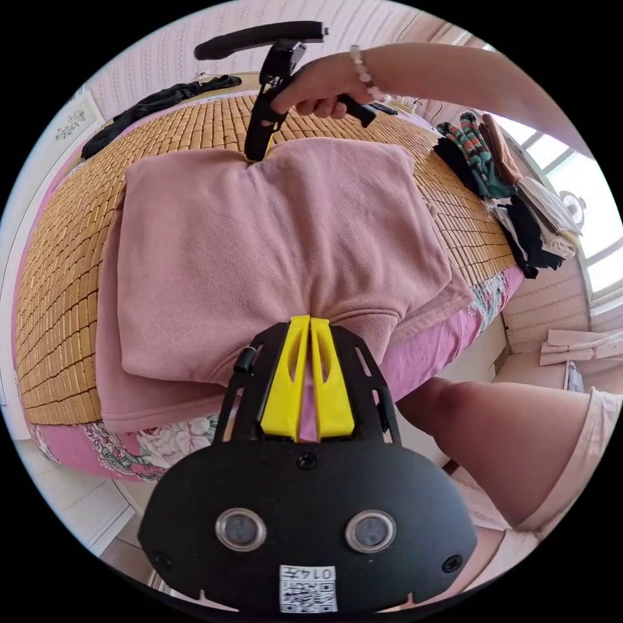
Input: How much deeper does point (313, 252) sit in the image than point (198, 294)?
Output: It's 3.8 centimetres deeper.
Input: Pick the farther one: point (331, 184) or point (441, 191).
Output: I think point (441, 191).
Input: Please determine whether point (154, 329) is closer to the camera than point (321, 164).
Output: yes
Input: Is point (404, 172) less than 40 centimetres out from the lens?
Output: yes
